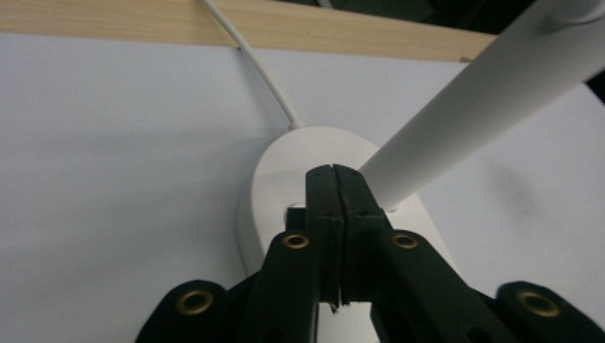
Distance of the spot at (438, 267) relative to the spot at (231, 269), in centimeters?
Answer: 10.5 cm
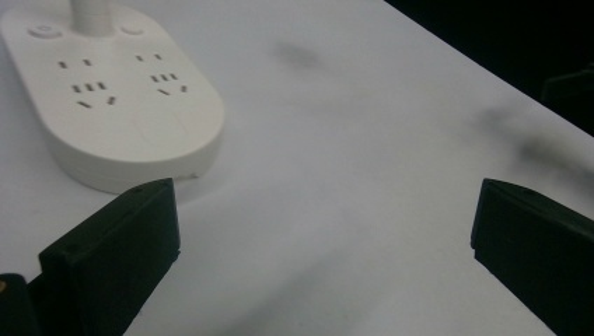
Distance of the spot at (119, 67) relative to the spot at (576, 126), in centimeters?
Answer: 67.7 cm
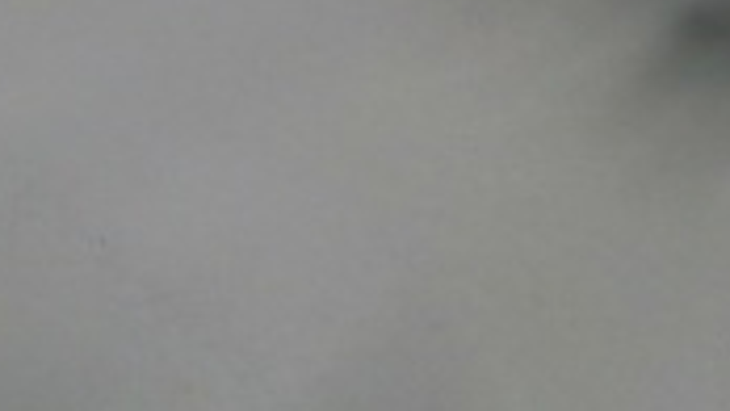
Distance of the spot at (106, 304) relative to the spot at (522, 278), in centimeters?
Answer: 10.4 cm
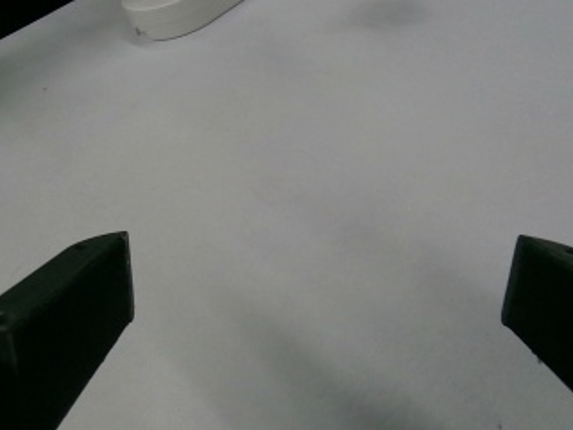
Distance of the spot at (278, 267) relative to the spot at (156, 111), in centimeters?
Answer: 17.1 cm
